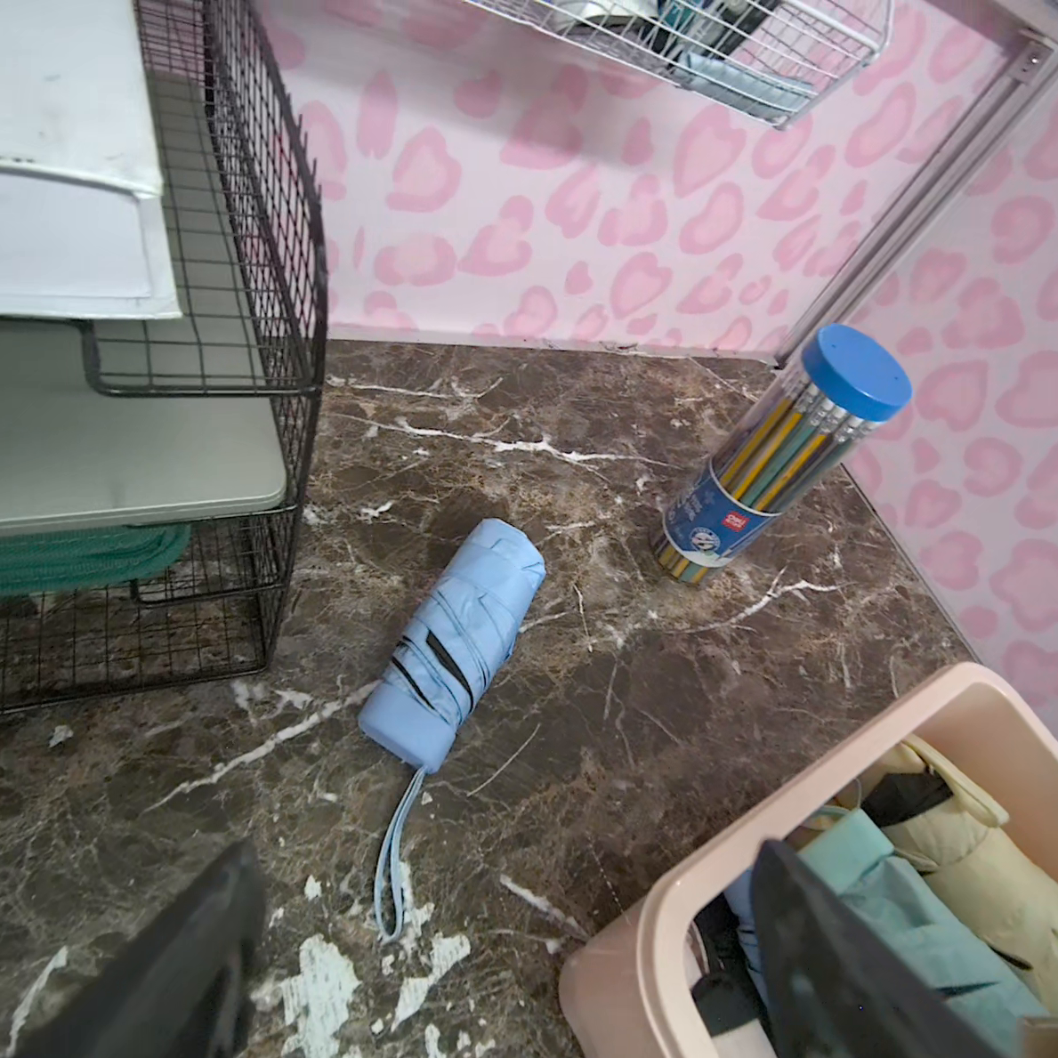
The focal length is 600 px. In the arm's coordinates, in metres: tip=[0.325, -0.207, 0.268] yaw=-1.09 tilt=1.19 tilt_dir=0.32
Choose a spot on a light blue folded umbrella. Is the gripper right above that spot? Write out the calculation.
Light blue folded umbrella: pixel (456, 638)
Spot straight below the gripper: (301, 993)
Error right in the picture ≈ 0.051 m
Error up in the picture ≈ 0.163 m
Picture right, in the arm's axes = (cos(yaw), sin(yaw)) = (cos(-1.09), sin(-1.09)) = (0.462, -0.887)
Picture up, in the arm's axes = (-sin(yaw), cos(yaw)) = (0.887, 0.462)
Move = error right × picture right + error up × picture up = 0.051 × (0.462, -0.887) + 0.163 × (0.887, 0.462) = (0.168, 0.030) m
New position = tip + move = (0.325, -0.207) + (0.168, 0.030) = (0.493, -0.177) m
Distance to move = √(0.168² + 0.030²) = 0.171 m
Lined up (within 0.02 m)? 0.171 ≥ 0.02, so no
